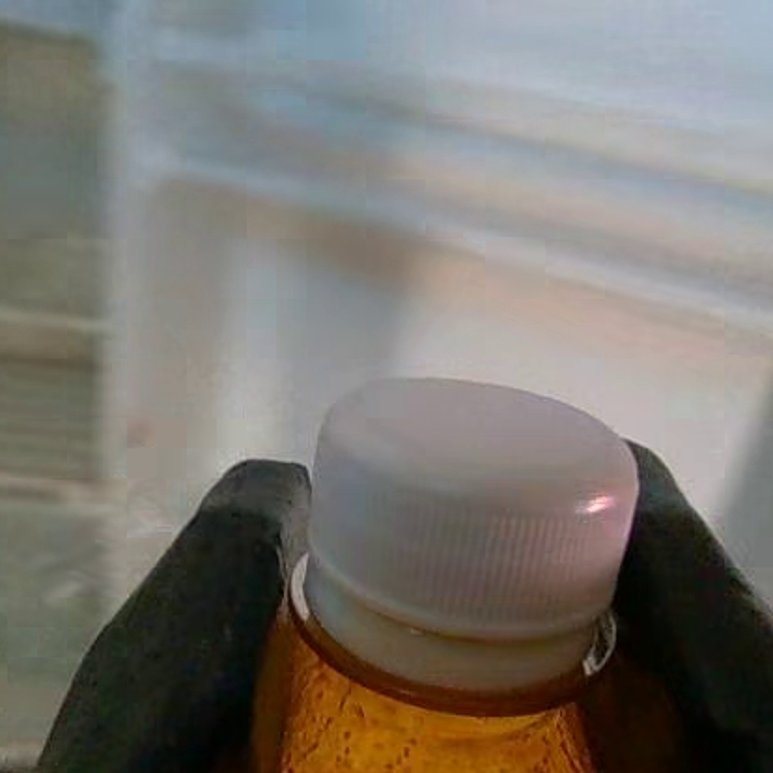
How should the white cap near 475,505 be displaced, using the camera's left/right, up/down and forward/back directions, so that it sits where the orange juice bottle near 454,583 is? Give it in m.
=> 0.001 m to the left / 0.006 m down / 0.001 m forward
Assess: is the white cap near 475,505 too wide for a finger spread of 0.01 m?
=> yes
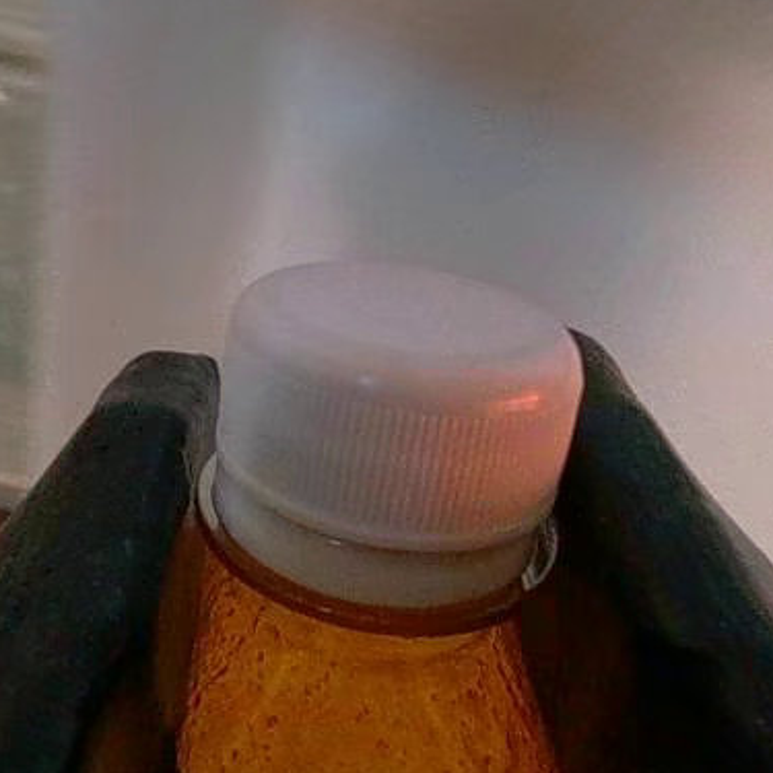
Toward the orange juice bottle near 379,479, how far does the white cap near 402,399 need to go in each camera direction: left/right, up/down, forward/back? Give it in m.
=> 0.001 m to the left / 0.006 m down / 0.001 m forward
